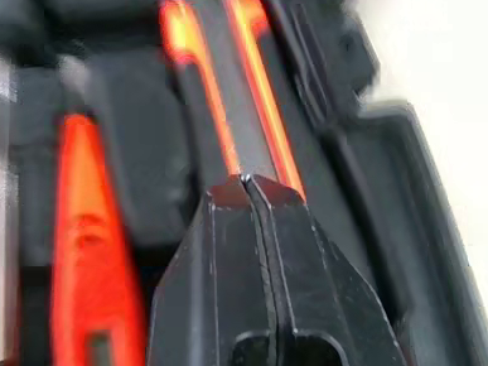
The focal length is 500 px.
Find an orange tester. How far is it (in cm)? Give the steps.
Position in the image: (86, 268)
Edge pixels: (51, 282), (138, 282)
Span in pixels = 138 − 51 = 87 px
Real span ≈ 1.8 cm
Distance = focal length × real span / span in pixels = 500 × 1.8 / 87 = 10.3 cm
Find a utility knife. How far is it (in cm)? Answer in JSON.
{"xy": [207, 52], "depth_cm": 13.0}
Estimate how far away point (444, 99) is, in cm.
15.6
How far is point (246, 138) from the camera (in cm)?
12.0
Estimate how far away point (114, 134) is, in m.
0.118
